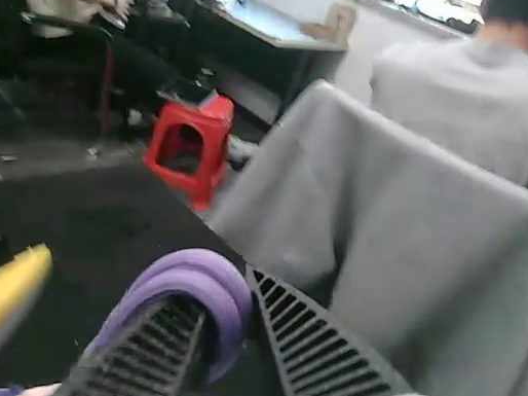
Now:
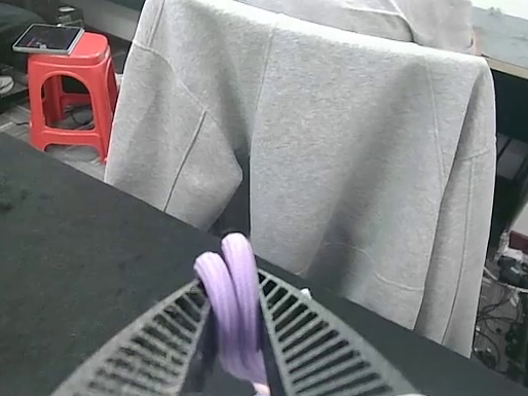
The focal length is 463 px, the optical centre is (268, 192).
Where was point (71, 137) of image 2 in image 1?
[171, 177]
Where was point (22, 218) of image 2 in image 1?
[143, 244]
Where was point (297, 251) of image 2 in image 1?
hidden
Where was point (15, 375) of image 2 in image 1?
hidden
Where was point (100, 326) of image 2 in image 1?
hidden
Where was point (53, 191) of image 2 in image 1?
[173, 229]
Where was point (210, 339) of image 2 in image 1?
on the gripper
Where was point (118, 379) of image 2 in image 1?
on the gripper
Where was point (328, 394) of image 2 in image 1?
on the gripper
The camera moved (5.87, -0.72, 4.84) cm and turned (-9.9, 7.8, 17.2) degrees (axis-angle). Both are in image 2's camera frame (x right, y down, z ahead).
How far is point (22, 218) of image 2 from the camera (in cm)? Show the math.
Same point in image 1: (143, 244)
Lens distortion: small
Without the rotation = (143, 244) rotated by (9.9, -7.8, -17.2) degrees = (85, 211)
Disparity in x = 85 - 22 = 63 px
Pixels from centre = 85 - 268 = -183 px
Depth = (focal length * move right - pixels from centre * move ahead) / disparity = (463 * 5.87 - (-183) * 4.84) / 63 = (2717.81 - (-885.72)) / 63 = 3603.53 / 63 = 57.2 cm
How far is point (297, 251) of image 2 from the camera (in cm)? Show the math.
Same point in image 1: hidden, so can't triangulate
Depth: about 72.6 cm
